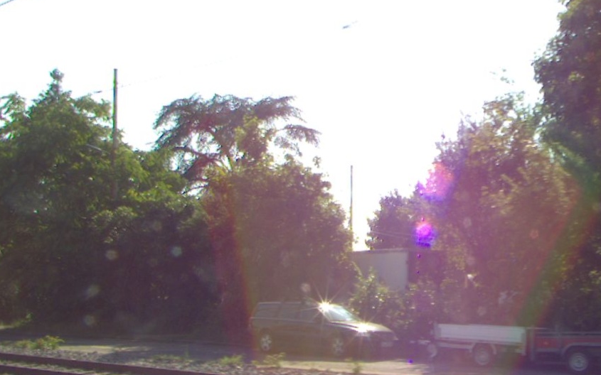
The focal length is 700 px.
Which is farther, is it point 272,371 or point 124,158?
point 124,158

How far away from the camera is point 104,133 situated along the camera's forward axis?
35744mm

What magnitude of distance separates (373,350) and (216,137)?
30.3 meters

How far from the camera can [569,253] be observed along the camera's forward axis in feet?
51.4

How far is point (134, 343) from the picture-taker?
23791 mm

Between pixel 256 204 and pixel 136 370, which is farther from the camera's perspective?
pixel 256 204

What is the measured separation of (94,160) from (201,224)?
19.0ft

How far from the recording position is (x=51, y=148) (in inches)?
1246

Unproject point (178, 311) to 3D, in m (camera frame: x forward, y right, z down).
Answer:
(32.40, -5.47, 5.42)

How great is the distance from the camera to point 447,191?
22.0 m

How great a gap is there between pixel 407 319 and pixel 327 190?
1018 cm

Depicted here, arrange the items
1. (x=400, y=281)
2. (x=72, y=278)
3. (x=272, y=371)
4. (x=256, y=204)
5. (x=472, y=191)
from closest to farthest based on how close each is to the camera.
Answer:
(x=272, y=371) < (x=472, y=191) < (x=400, y=281) < (x=256, y=204) < (x=72, y=278)

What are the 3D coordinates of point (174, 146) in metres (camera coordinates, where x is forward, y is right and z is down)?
(46.09, -7.68, -2.32)

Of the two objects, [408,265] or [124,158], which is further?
[124,158]

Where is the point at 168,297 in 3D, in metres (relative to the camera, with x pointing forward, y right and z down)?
(33.52, -6.05, 4.98)

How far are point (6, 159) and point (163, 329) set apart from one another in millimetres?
9450

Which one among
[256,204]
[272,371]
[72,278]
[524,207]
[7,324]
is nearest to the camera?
[272,371]

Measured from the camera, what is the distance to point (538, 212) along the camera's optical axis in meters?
15.4

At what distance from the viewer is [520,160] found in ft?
60.4

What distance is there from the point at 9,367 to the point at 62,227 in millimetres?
15093

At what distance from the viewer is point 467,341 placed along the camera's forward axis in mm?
15694

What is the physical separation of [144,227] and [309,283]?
30.8 feet

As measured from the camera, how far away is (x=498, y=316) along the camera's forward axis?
68.0ft
